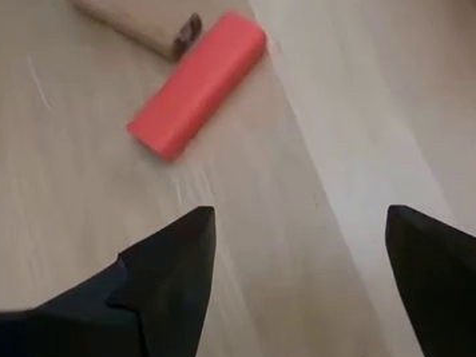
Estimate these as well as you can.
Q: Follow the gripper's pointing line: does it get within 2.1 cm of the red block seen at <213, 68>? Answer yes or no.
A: no
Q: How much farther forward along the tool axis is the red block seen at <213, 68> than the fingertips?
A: roughly 10.2 cm
